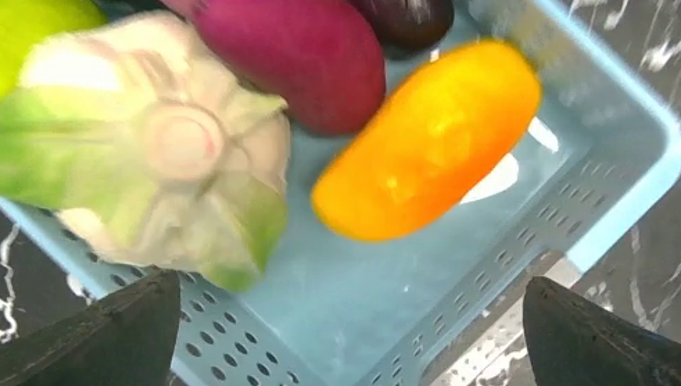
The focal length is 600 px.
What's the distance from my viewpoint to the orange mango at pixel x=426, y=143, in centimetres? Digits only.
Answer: 25.6
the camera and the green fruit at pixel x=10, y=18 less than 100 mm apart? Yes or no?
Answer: No
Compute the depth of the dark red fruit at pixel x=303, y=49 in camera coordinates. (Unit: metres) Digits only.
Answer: 0.233
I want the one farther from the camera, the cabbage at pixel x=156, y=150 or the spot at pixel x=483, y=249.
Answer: spot at pixel x=483, y=249
